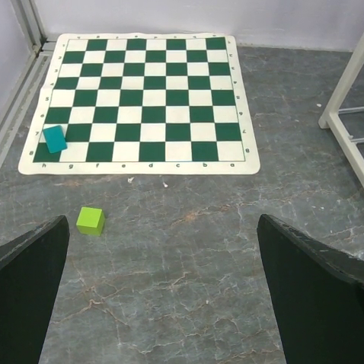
From the camera, how far is point (273, 200)? Give it in cm. Number only.
=> 42.9
Can you tell if point (62, 97) is more than 30 centimetres away from the camera?
=> yep
Give the depth of the green cube at (90, 220) relative to the camera. Give it in cm. Number only.
=> 37.8
What's the depth of the teal block at (55, 139) in this frame? Give it in cm. Number only.
=> 45.4
Between point (23, 326) and point (95, 126), which is further from where the shot was taken?
=> point (95, 126)
Estimate the distance from the camera to point (264, 21). Give it in cm. Number only.
=> 61.3
